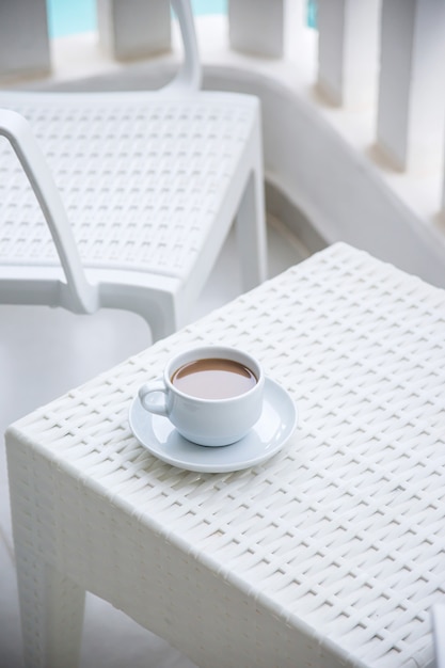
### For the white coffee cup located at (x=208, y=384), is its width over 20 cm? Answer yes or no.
no

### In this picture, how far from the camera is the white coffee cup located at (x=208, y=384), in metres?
1.510 m

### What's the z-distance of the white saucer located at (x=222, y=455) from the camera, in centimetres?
149.1 cm

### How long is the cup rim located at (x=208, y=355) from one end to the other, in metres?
0.088 m

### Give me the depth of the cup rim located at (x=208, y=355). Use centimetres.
153.9 cm

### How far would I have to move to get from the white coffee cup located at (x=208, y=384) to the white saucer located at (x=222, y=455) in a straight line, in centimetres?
6.5 cm

